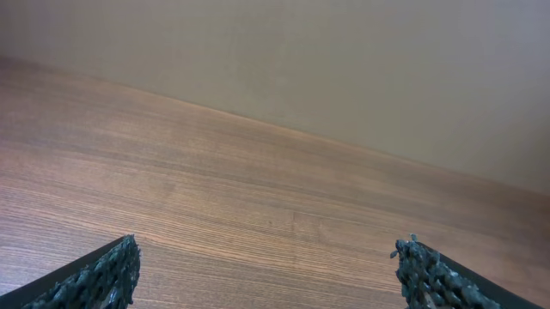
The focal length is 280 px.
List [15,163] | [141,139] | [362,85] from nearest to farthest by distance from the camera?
[15,163], [141,139], [362,85]

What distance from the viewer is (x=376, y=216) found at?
43.4 centimetres

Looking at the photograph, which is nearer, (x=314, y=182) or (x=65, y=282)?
(x=65, y=282)

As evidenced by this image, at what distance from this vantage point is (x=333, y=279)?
30.7 centimetres

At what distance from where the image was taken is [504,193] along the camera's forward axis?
0.660 m

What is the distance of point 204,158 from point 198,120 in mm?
132

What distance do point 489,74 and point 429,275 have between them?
67.5 centimetres

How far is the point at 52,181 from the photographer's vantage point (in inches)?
12.35

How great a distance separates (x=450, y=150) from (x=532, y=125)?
0.182 m

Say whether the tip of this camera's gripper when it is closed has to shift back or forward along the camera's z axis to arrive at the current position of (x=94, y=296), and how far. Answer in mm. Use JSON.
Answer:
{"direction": "back", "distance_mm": 21}

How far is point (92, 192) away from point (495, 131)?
80.2 centimetres

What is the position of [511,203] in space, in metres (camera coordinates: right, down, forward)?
(0.531, 0.109, 0.619)

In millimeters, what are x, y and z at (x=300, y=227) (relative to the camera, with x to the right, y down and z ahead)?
(32, 95, 364)

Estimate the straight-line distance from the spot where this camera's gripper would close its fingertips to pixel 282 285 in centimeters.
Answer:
21.2

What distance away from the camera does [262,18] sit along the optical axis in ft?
1.736

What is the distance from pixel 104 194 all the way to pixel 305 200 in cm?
26.2

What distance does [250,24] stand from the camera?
53.4cm

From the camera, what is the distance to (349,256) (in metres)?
0.345

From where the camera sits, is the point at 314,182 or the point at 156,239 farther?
the point at 314,182

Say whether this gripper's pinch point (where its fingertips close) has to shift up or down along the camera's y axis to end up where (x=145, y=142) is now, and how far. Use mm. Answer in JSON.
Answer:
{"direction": "up", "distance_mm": 55}

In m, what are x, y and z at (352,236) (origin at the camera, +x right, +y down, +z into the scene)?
(0.105, 0.110, 0.378)

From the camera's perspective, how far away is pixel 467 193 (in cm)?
60.2

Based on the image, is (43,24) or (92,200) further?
(43,24)

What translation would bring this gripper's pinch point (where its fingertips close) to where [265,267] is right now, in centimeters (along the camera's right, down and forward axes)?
(-1.0, 8.6, 20.1)

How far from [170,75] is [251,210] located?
37.3 centimetres

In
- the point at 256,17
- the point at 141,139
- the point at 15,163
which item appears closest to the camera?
the point at 15,163

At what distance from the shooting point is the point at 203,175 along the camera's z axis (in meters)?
0.400
